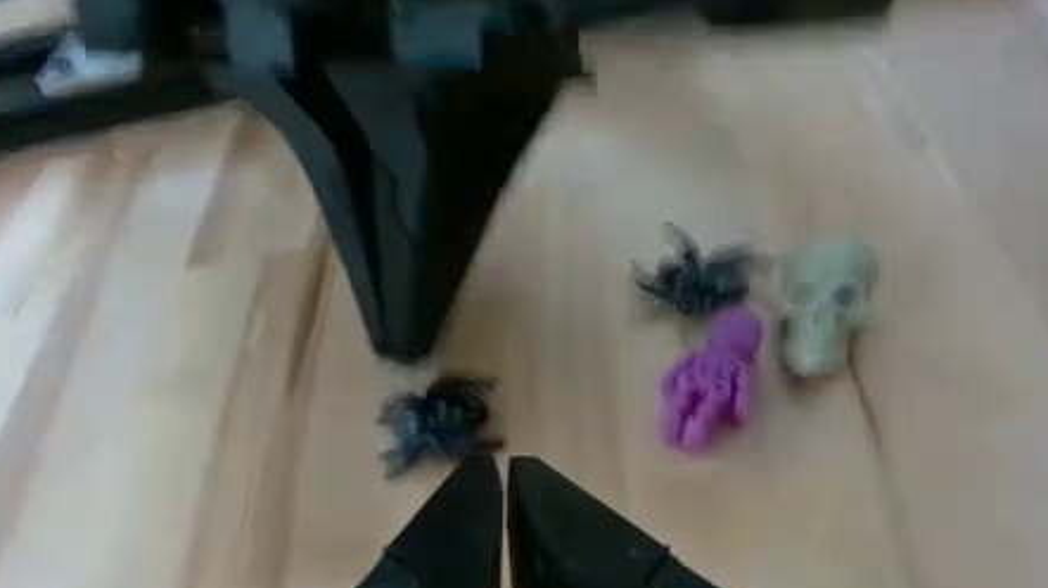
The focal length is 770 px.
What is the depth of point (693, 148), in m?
0.221
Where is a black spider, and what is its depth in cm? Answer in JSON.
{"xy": [435, 416], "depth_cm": 18.2}
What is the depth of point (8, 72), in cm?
34.8
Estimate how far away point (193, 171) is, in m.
0.281
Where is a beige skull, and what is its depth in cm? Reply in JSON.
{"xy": [826, 299], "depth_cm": 16.0}
